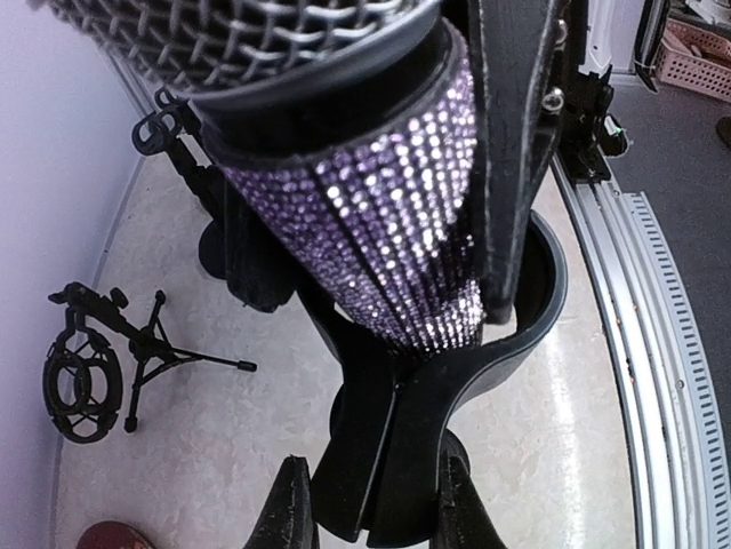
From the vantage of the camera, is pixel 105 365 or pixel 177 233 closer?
pixel 105 365

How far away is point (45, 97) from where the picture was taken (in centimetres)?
44.5

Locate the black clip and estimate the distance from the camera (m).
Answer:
(480,366), 0.095 m

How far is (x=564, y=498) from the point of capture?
32.4 cm

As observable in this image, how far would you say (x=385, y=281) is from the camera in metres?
0.068

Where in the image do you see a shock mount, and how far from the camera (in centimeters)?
(81, 382), 26.7 centimeters

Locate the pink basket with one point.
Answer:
[698,56]

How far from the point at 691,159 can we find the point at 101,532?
1.009 metres

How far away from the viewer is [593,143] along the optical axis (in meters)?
0.513

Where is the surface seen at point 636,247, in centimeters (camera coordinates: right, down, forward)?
(35.3, -3.6, 44.6)

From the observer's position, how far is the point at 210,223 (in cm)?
55.5

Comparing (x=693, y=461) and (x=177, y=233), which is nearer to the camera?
(x=693, y=461)

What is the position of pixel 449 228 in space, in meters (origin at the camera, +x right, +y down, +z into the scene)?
(0.013, -0.008, 0.064)

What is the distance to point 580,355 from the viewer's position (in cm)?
39.5

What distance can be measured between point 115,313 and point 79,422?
11.4cm

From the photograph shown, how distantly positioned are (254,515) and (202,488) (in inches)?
2.66

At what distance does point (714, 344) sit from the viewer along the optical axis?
1.187ft

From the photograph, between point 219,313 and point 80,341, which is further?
point 219,313

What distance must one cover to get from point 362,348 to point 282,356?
365 millimetres

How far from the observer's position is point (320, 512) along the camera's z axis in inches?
3.32
